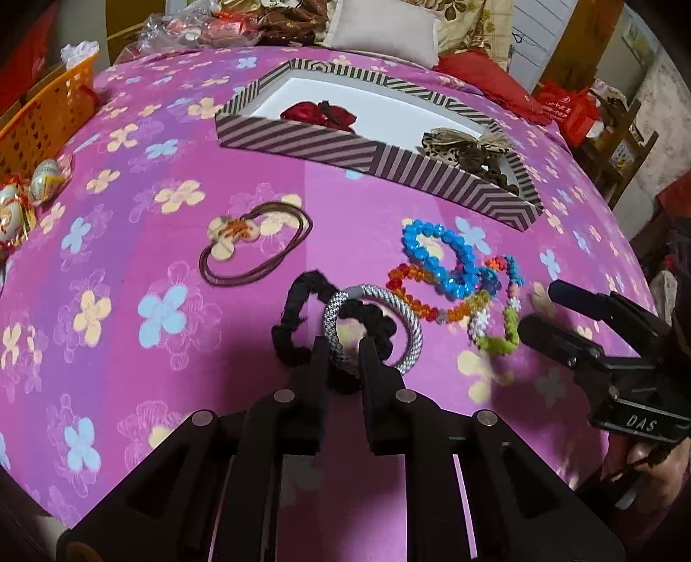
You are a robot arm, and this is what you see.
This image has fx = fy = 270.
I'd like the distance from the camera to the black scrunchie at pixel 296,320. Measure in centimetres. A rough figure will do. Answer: 14 cm.
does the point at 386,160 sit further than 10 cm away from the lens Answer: Yes.
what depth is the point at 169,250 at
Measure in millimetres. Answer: 153 mm.
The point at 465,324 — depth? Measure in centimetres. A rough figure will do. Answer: 17 cm.
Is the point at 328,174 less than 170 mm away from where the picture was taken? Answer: No.
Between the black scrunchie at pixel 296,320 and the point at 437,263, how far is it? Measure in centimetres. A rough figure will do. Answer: 10 cm.
